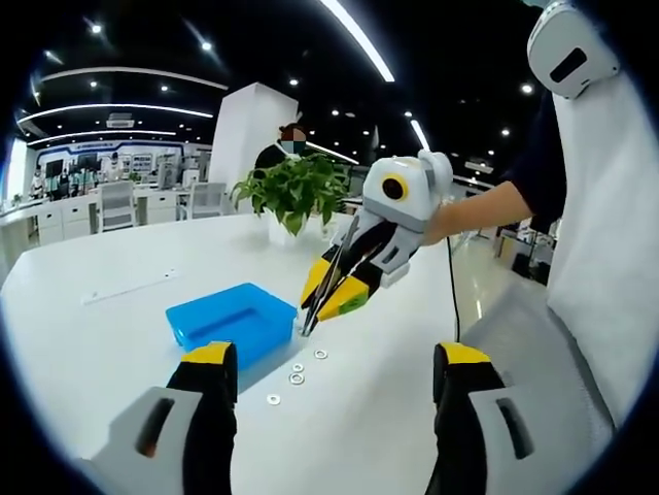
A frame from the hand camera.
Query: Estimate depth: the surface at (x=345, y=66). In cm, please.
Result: 242.5 centimeters
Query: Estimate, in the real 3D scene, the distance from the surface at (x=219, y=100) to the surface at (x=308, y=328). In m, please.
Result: 5.076 meters
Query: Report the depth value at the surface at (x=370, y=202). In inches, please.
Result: 9.0 inches
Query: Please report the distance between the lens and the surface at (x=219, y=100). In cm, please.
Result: 333.6 centimeters
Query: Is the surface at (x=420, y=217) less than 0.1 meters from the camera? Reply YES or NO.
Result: NO
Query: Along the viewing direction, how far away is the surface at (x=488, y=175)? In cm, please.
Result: 450.0 centimeters
